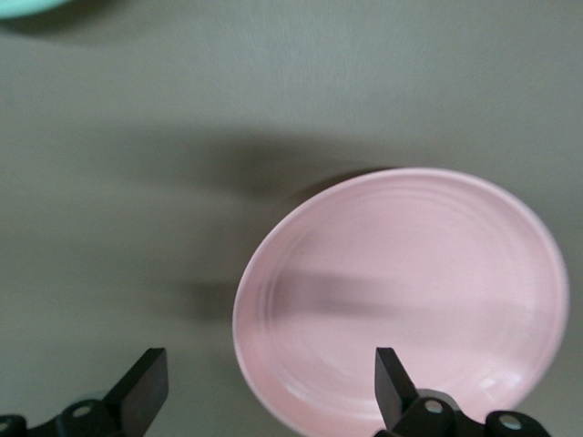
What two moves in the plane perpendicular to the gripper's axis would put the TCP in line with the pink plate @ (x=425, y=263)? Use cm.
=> 9.6 to the right / 3.0 up
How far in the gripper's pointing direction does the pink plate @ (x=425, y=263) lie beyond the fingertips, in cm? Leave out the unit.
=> 6.8
